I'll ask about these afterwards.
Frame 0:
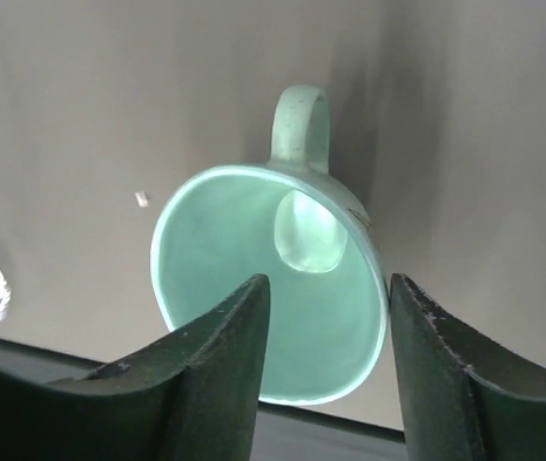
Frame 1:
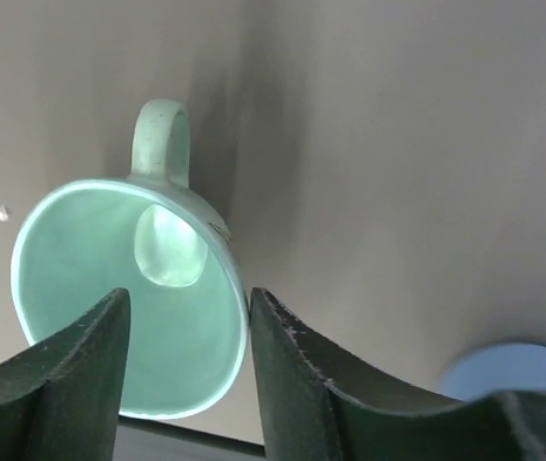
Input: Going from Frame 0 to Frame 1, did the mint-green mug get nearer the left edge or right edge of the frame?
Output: Left edge.
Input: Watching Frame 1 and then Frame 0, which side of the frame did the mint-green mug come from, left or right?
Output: Left.
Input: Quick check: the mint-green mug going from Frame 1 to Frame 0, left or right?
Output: Right.
